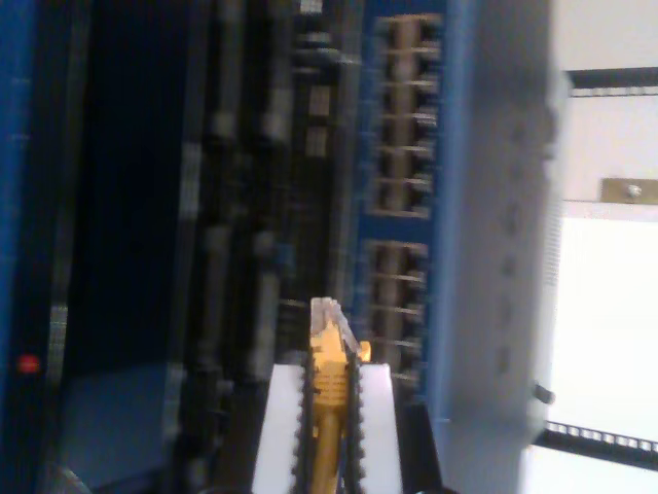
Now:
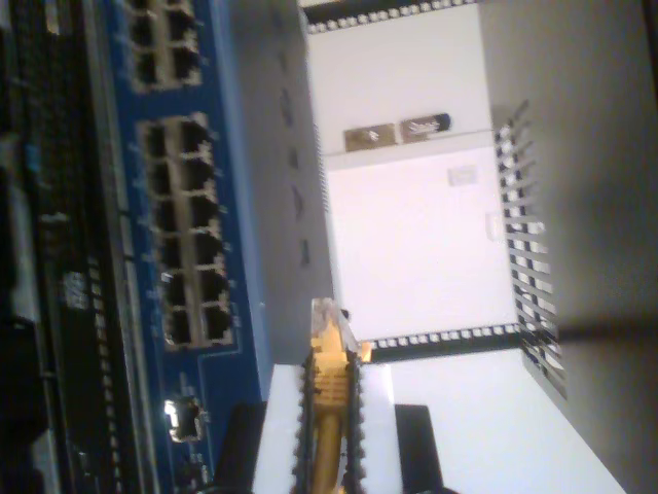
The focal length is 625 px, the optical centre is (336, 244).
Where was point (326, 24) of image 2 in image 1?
[594, 90]
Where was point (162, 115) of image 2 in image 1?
[388, 238]
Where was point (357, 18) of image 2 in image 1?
[629, 89]
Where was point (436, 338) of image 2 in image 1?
[646, 446]
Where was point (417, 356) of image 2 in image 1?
[622, 456]
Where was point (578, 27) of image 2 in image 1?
out of view
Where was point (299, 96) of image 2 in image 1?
[532, 200]
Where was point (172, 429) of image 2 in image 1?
out of view
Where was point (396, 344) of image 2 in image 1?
[600, 438]
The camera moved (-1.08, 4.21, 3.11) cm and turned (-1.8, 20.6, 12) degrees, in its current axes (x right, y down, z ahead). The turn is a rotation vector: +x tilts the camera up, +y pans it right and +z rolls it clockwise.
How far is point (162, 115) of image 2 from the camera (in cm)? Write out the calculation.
In image 1: (388, 238)
Lens distortion: small
Without the rotation = (388, 238) rotated by (1.8, -20.6, -12) degrees = (156, 231)
Disparity in y = 231 - 115 = 116 px
Pixels from centre = 231 - 244 = -13 px
Depth = (focal length · move down - pixels from centre · move ahead) / disparity = (625 · 4.21 - (-13) · 3.11) / 116 = (2631.25 - (-40.43)) / 116 = 2671.68 / 116 = 23.0 cm
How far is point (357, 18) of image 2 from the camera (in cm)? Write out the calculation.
In image 1: (629, 89)
Lens distortion: small
Without the rotation = (629, 89) rotated by (1.8, -20.6, -12) degrees = (352, 51)
Disparity in y = 51 - 18 = 33 px
Pixels from centre = 51 - 244 = -193 px
Depth = (focal length · move down - pixels from centre · move ahead) / disparity = (625 · 4.21 - (-193) · 3.11) / 33 = (2631.25 - (-600.23)) / 33 = 3231.48 / 33 = 97.9 cm
